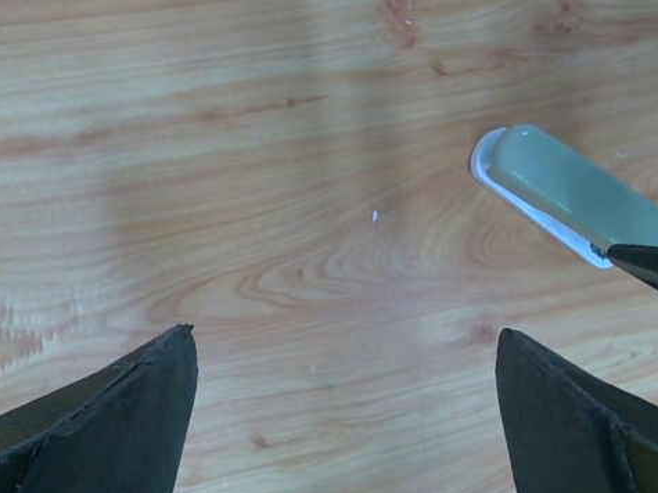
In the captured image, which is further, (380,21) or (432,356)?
(432,356)

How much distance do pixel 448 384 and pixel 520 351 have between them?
8.02 inches

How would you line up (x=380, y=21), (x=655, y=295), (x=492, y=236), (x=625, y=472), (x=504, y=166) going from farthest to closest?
(x=655, y=295)
(x=492, y=236)
(x=380, y=21)
(x=504, y=166)
(x=625, y=472)

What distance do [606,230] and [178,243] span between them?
0.20 metres

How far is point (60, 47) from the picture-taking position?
0.860 ft

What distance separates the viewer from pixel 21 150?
0.865 ft

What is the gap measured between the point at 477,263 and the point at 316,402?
0.367ft

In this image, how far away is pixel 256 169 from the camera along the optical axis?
0.939 feet

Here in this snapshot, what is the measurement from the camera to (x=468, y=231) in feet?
1.03

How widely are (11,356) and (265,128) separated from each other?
0.510 ft

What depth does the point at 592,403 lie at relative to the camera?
92 mm

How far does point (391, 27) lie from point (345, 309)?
0.460 feet

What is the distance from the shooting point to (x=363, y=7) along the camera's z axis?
288 mm

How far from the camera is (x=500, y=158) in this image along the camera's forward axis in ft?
0.88

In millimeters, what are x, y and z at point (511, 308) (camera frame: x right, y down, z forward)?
(101, 34, 325)

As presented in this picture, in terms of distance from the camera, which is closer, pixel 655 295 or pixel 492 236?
pixel 492 236

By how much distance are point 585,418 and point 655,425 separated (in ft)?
0.03

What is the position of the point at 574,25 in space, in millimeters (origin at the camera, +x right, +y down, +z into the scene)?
(129, -116, 313)

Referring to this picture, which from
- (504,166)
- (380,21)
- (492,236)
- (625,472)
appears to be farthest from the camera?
(492,236)

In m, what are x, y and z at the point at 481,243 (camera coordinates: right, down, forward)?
(0.081, -0.002, 0.316)

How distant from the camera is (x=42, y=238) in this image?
0.27 metres

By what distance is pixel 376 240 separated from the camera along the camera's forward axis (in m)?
0.30
